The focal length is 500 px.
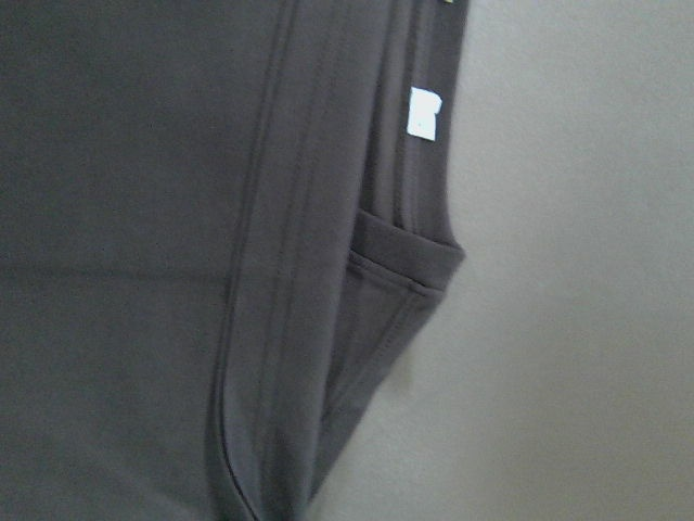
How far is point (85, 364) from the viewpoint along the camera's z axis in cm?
18.3

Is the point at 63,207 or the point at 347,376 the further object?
the point at 347,376

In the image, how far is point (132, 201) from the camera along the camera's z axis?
0.185 meters

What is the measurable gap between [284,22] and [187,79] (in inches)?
1.73

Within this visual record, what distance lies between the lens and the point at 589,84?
0.227m

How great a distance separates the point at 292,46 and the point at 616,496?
246mm

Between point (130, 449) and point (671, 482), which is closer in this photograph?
point (130, 449)

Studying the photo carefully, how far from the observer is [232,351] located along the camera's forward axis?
19.4 centimetres

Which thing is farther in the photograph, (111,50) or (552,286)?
(552,286)

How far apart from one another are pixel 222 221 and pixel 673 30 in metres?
0.228

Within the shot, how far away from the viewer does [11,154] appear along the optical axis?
176 millimetres

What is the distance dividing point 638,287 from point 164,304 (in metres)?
0.210

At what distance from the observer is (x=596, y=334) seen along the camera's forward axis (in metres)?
0.230

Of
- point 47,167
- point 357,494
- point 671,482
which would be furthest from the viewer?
point 671,482

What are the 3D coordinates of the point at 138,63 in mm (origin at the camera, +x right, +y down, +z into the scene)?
(-77, -72, 184)

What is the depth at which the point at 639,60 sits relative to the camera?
0.765ft

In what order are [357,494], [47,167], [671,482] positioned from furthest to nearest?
1. [671,482]
2. [357,494]
3. [47,167]

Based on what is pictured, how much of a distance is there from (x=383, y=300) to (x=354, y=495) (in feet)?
0.266

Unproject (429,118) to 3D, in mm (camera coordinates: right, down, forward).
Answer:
(34, -58, 209)

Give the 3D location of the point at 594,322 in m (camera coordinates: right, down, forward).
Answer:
(0.113, 0.029, 0.230)

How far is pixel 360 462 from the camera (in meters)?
0.207

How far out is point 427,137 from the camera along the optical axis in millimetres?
209
